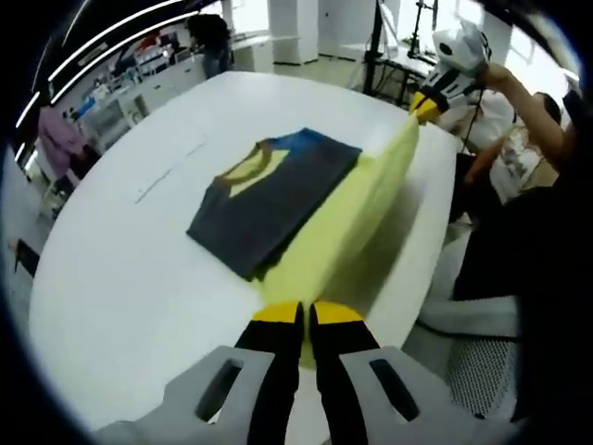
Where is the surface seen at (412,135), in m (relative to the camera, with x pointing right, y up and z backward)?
(0.149, 0.114, -0.227)

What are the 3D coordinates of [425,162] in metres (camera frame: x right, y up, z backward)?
(0.276, 0.126, -0.378)

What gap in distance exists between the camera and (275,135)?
1.388 ft

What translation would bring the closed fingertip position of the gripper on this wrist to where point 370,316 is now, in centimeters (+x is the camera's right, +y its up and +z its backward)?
(8.7, -7.7, -9.8)

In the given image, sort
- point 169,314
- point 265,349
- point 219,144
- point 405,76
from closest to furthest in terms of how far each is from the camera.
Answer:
point 265,349 → point 169,314 → point 219,144 → point 405,76

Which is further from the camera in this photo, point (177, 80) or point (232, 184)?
point (177, 80)

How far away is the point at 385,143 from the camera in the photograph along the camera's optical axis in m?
0.41

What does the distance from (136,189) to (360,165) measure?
53.0 cm

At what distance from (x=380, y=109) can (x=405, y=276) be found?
498 millimetres

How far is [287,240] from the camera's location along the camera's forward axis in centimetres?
27.5

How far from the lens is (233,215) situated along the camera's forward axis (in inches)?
11.62

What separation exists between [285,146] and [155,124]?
0.62 meters

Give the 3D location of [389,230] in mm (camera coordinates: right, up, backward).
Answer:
(133, -20, -290)

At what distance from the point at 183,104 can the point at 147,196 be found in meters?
0.53

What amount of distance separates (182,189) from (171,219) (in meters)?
0.07

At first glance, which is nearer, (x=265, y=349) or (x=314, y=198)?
(x=265, y=349)

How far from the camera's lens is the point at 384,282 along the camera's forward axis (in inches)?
9.70

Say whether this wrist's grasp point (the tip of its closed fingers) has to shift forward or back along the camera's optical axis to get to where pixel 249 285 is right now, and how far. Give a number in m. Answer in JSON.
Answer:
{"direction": "forward", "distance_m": 0.123}

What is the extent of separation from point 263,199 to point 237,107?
417 millimetres

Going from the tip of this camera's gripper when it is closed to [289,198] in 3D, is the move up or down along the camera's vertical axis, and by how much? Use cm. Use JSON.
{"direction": "up", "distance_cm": 8.1}

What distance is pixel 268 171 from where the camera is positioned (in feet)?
1.16

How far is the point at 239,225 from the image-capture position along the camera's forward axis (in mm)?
284

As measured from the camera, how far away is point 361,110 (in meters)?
0.50

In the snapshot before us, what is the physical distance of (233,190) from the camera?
330mm

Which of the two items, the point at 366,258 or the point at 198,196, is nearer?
the point at 366,258

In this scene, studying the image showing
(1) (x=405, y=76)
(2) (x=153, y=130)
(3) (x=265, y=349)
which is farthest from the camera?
(1) (x=405, y=76)

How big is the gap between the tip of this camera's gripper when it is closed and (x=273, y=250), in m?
0.14
